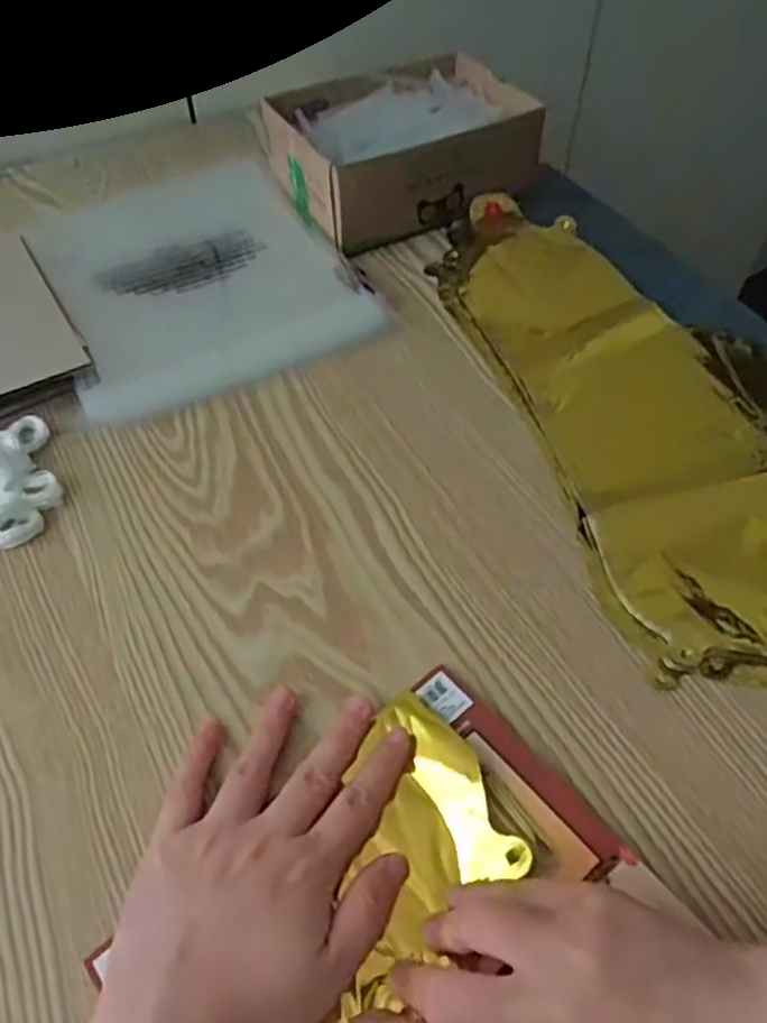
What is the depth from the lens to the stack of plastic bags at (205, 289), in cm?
53.9
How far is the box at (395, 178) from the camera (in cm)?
60.0
